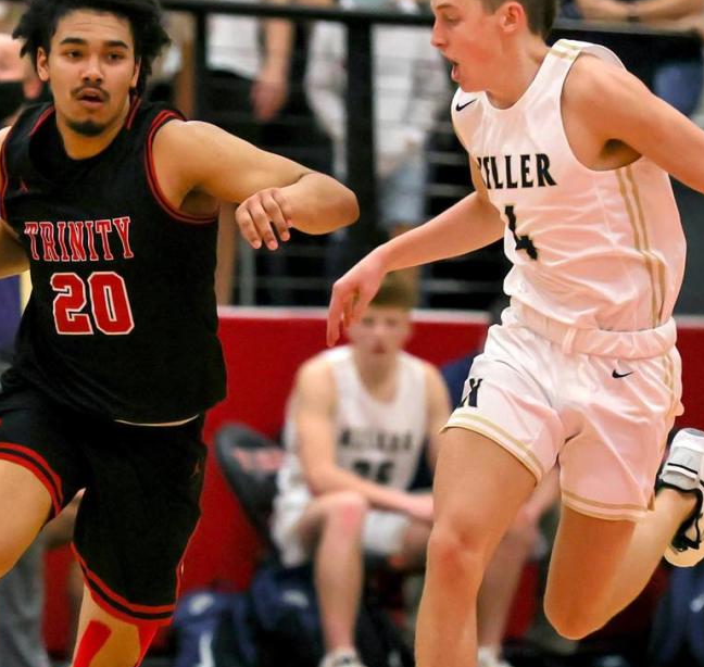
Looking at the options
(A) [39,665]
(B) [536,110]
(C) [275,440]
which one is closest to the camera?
(B) [536,110]

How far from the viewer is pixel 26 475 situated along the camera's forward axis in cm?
983

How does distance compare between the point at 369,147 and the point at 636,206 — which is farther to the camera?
the point at 369,147

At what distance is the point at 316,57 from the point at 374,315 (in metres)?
2.31

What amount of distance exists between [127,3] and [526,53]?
1.04m

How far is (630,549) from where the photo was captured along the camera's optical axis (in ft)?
37.0

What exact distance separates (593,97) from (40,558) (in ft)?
21.1

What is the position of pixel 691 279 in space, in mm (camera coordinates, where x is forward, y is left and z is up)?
(21799, -1748, 277)

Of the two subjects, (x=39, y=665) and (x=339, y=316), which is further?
(x=39, y=665)

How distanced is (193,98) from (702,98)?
4205 millimetres

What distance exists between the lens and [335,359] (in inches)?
714

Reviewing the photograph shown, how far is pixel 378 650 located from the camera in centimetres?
1783

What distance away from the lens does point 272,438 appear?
1934cm

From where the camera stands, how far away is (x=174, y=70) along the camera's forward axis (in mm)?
18827

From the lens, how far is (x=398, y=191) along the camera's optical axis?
1997cm

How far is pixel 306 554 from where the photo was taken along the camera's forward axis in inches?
697

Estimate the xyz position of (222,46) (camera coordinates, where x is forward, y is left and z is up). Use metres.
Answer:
(19.17, 0.59, 1.30)

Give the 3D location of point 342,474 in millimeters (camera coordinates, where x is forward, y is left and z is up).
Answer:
(17665, 39, -588)

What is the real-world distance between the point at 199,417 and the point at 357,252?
893 centimetres

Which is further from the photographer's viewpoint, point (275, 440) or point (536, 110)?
point (275, 440)

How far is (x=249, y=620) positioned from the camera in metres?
17.4

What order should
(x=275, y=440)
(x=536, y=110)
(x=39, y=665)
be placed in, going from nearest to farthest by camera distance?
(x=536, y=110)
(x=39, y=665)
(x=275, y=440)

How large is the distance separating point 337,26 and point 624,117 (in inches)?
402
